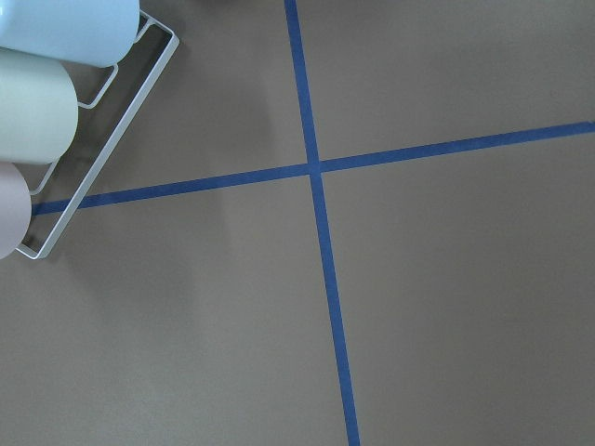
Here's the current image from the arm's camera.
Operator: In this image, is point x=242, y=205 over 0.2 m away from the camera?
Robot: yes
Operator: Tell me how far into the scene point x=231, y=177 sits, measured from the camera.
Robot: Depth: 0.377 m.
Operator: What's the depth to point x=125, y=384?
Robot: That's 0.385 m.
